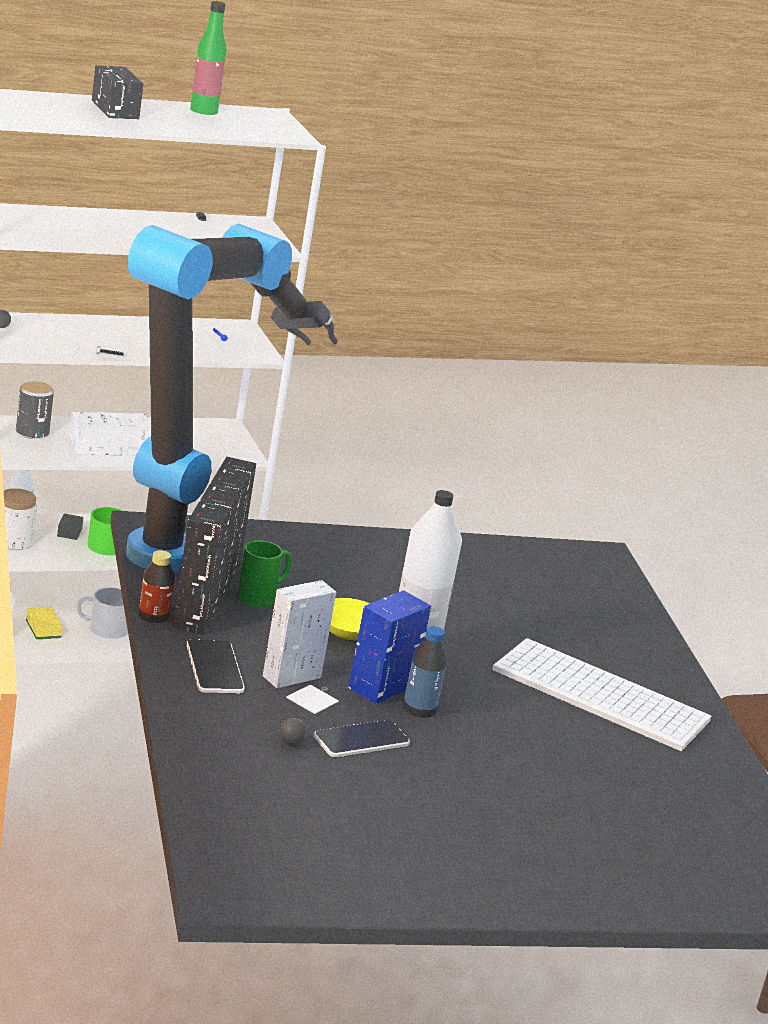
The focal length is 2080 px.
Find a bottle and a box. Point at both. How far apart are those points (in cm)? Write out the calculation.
Bottle: pixel (157, 589), depth ≈ 350.4 cm
Box: pixel (299, 633), depth ≈ 338.1 cm
Difference across the image ≈ 25.3 cm
Depth difference = 350.4 - 338.1 = 12.3 cm
Total distance = √(difference across the image² + depth difference²) = √(25.3² + 12.3²) = 28.1 cm
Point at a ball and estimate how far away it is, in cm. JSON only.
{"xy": [293, 731], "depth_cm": 323.6}
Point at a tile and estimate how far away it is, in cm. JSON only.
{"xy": [312, 699], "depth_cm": 339.2}
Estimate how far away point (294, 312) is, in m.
3.881
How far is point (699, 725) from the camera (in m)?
3.504
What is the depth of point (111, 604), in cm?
490.5
